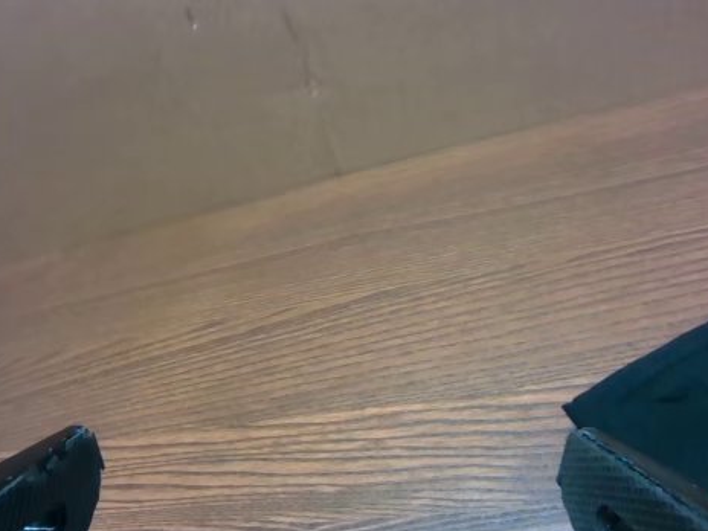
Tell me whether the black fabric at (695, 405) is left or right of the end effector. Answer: right
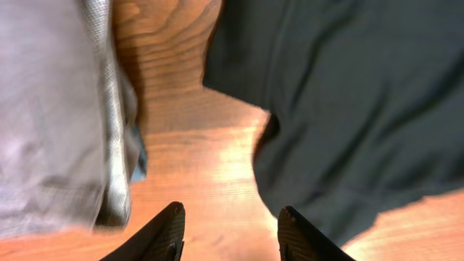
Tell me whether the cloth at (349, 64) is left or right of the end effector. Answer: right
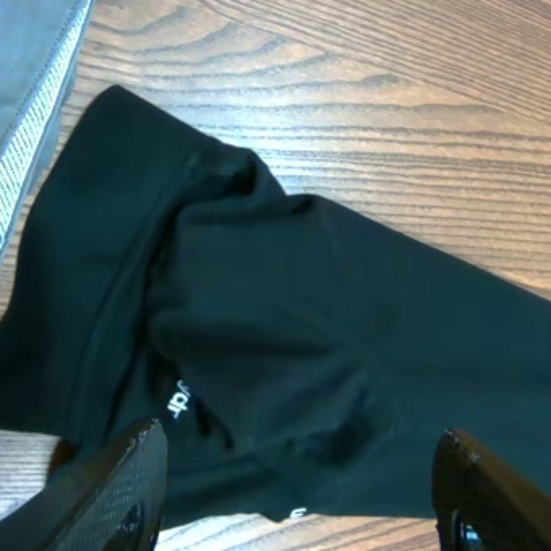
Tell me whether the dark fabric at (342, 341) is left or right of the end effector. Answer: right
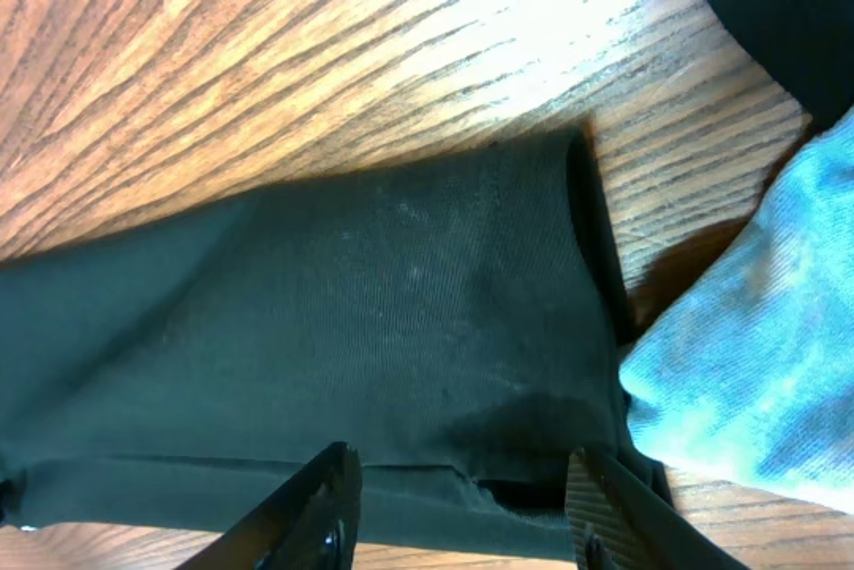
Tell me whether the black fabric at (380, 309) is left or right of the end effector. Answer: left
